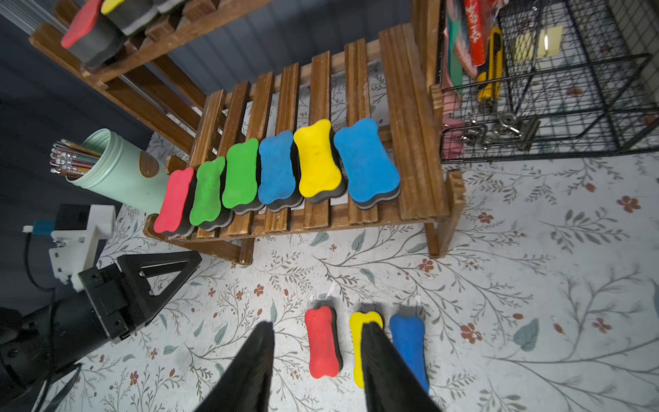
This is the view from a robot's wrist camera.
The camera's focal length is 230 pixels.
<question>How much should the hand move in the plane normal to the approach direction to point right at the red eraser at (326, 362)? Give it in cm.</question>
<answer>Right: 0.8 centimeters and down: 19.3 centimeters</answer>
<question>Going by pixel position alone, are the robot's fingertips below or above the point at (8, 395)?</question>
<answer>Above</answer>
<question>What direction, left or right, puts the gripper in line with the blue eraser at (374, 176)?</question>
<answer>Right</answer>
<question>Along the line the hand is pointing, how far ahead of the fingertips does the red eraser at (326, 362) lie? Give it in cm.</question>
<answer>10.3 centimeters</answer>
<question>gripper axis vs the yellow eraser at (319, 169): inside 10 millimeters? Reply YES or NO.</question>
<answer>NO</answer>
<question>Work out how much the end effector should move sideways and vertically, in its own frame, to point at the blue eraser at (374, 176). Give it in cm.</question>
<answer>Right: 4.1 centimeters and up: 2.5 centimeters</answer>
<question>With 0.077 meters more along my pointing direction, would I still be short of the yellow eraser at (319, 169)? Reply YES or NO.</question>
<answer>YES</answer>
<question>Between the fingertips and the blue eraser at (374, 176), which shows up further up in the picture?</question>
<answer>The blue eraser at (374, 176)</answer>
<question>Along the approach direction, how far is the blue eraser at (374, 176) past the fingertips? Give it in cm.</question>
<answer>10.5 centimeters</answer>
